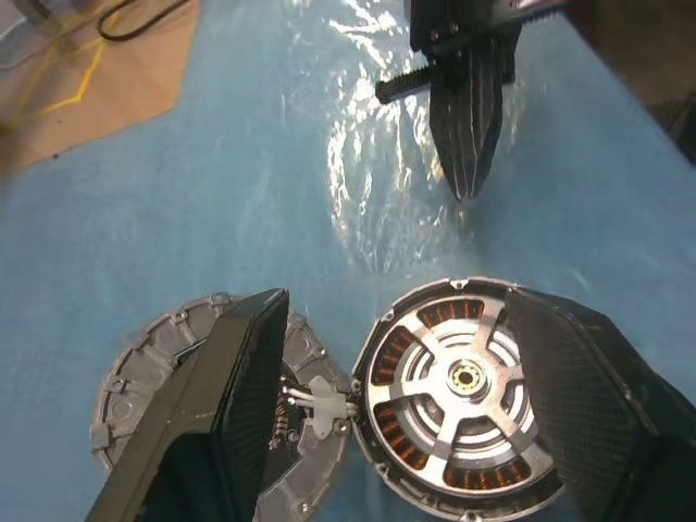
Straight-line distance, the surface at 450,306 to the silvery spoked rotor at 471,382? Tell me briefly.
About 0.038 meters.
Quick one: depth of the silvery spoked rotor at 471,382? Tell me briefly.
0.167 meters, roughly.
What's the depth to the surface at 398,479? Tell me briefly.
0.161 meters.
Distance of the surface at 345,190 from the lens? Tell me briefly.
Approximately 0.291 meters.
How far off is the surface at 132,136 from whoever took this picture? Answer in a sentence.
I'd estimate 0.424 meters.
which one closer to camera, the surface at 450,306 or the surface at 580,334? Tell me briefly.
The surface at 580,334.
From where this photo was taken, how far away is the surface at 166,424? Answer in a sentence.
That's 0.060 meters.
Distance between the surface at 132,136 and the surface at 580,334 please
Answer in a sentence.
It comes to 0.456 meters.
